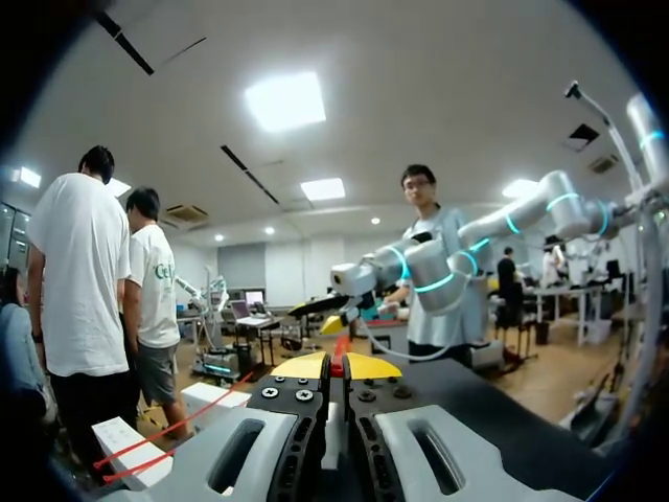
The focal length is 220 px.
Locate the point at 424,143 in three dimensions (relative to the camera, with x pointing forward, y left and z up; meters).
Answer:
(2.195, -0.993, 1.331)

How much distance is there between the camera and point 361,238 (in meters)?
4.744

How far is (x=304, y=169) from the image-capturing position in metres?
2.705

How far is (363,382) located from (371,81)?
1978mm

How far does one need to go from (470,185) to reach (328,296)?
3.660 meters

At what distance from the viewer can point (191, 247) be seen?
15.215 ft

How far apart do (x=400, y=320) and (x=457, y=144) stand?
2.129 metres

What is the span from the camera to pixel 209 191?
2.836 meters

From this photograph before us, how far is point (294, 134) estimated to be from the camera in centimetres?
198.5

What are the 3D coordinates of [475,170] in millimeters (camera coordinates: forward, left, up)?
(2667, -2018, 1299)

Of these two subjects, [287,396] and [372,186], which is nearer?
[287,396]

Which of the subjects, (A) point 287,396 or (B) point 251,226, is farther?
(B) point 251,226

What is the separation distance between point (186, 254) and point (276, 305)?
257.4 centimetres

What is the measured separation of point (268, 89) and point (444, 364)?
6.693 feet

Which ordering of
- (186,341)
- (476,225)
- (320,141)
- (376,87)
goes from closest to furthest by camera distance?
(476,225), (376,87), (320,141), (186,341)

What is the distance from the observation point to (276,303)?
4779 mm

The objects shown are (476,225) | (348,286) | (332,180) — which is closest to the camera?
(348,286)

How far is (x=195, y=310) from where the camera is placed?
111.51 inches

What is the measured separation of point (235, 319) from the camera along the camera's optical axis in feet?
7.271

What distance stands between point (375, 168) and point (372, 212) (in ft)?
4.308

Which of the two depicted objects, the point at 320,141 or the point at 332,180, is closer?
the point at 320,141

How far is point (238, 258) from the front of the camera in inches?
197.11

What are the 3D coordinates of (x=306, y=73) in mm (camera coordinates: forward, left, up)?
(1250, 251, 1418)
